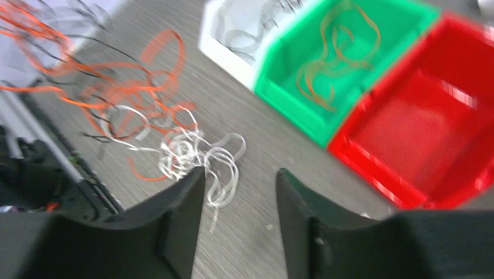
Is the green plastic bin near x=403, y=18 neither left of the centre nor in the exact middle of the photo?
Yes.
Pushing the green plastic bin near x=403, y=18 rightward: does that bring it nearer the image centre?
No.
